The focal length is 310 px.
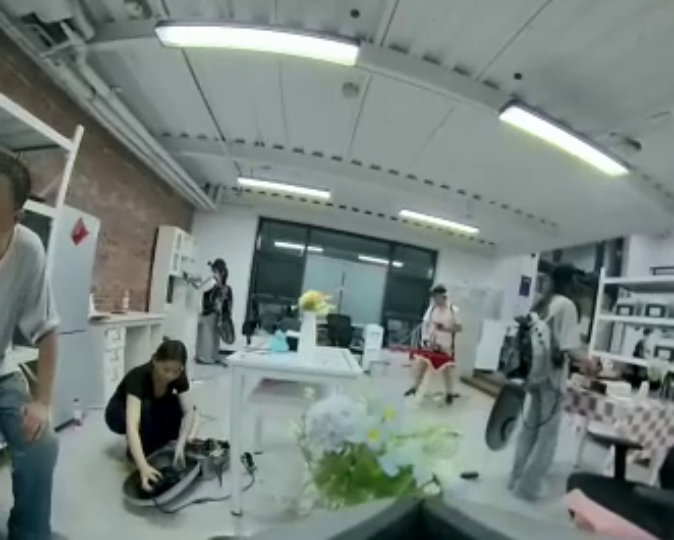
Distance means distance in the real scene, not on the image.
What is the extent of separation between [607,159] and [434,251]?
336.4cm

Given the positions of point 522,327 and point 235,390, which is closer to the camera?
point 235,390

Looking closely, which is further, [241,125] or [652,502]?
[241,125]

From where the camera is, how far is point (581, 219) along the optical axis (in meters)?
3.604

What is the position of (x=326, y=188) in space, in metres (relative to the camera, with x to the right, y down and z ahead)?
(-0.154, -1.110, 4.327)

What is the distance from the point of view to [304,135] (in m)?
3.571

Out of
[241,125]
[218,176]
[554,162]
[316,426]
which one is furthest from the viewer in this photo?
[218,176]

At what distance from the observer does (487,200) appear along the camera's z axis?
4095 millimetres

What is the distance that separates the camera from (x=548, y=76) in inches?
70.01

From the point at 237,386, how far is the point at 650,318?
137.10 inches

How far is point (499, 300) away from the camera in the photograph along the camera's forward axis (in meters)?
4.820

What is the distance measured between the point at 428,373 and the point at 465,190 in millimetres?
2625

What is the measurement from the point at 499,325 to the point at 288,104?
449.2 cm

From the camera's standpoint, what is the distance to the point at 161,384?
63.62 inches

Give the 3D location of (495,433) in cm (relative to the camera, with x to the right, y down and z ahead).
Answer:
(106.4, 109.6, 169.4)

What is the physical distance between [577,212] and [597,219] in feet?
1.084

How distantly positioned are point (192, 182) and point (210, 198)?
954 mm

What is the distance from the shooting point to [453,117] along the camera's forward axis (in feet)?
8.690

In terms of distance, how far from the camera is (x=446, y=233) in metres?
4.991

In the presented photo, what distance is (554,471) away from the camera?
1633 millimetres

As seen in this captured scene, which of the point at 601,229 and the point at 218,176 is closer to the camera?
the point at 601,229

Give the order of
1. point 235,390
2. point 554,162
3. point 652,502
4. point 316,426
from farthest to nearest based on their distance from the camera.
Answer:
1. point 554,162
2. point 235,390
3. point 652,502
4. point 316,426

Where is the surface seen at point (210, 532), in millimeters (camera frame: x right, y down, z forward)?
(-664, 1146, 1092)
